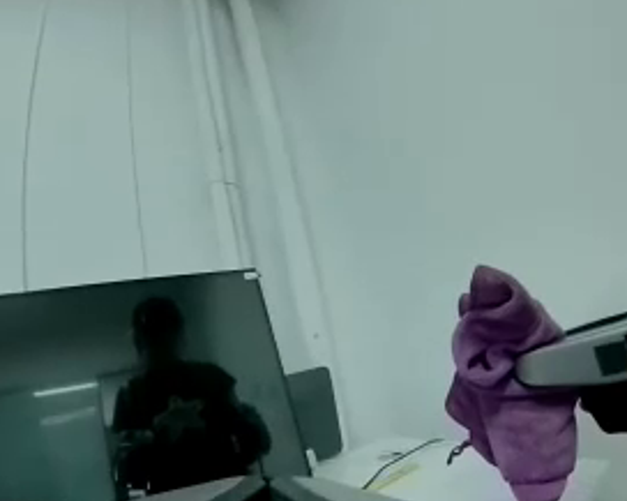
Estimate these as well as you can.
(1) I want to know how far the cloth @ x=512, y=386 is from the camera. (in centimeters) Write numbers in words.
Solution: twenty-two centimetres
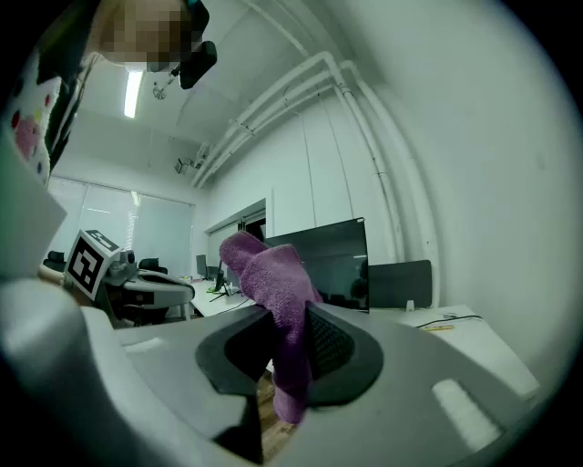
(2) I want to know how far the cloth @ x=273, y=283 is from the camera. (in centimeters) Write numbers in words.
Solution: nine centimetres
